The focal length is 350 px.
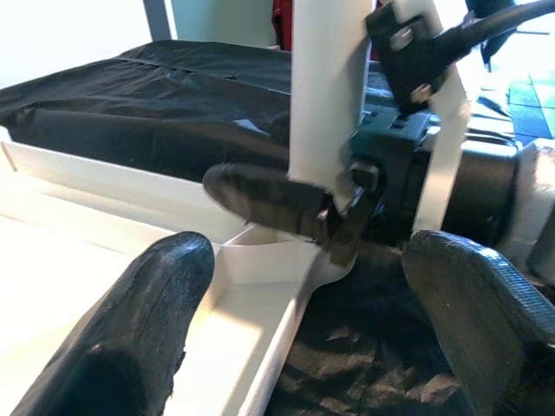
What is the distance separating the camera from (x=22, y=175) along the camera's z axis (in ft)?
0.846

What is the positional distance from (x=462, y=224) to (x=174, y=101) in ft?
1.164

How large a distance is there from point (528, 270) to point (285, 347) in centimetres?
9.7

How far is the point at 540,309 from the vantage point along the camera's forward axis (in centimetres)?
6.2

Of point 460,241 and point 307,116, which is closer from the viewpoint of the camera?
point 460,241

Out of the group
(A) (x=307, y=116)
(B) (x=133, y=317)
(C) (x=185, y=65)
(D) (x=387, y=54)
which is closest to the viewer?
(B) (x=133, y=317)

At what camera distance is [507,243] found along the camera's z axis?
5.03 inches

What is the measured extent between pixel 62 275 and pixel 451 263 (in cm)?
18.7

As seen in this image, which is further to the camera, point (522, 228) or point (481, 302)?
point (522, 228)

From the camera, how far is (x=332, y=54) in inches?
5.17

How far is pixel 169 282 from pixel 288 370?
0.325 feet

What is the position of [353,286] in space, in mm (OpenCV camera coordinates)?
(38, 41, 185)

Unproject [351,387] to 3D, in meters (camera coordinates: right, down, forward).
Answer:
(0.029, 0.073, 0.144)

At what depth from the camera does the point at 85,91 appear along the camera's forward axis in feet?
1.448

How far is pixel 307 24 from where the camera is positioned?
0.428ft

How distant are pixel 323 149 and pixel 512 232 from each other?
3.05 inches

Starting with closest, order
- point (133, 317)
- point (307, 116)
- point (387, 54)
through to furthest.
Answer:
point (133, 317) < point (387, 54) < point (307, 116)

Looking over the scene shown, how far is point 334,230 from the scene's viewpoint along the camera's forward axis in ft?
0.449

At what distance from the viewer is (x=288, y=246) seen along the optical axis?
16.4 centimetres

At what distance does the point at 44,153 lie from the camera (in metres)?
0.239

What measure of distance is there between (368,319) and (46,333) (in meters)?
0.146

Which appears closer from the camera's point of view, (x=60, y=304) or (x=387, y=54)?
(x=387, y=54)

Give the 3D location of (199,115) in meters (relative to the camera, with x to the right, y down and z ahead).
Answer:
(-0.086, -0.098, 0.366)
